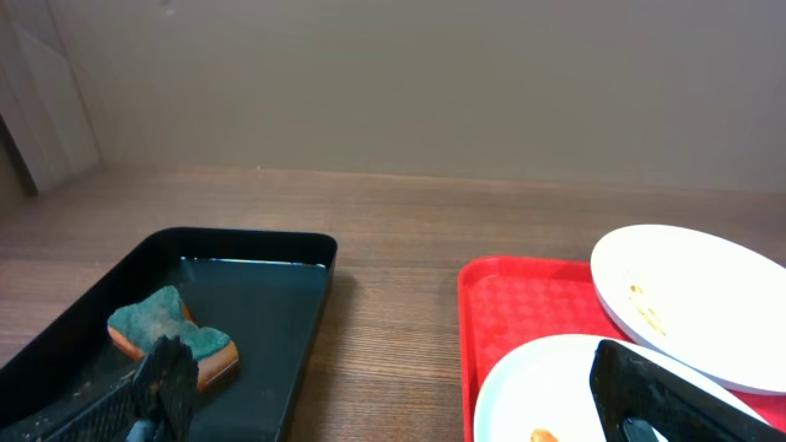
Give the straight-line distance between the green-topped sponge and the tool tip. Tell me briefly. Answer: Estimated at 26.7cm.
Tell the distance of the fingers tips to the plate at (705, 283). Tell me briefly. Answer: My estimate: 40.8cm.
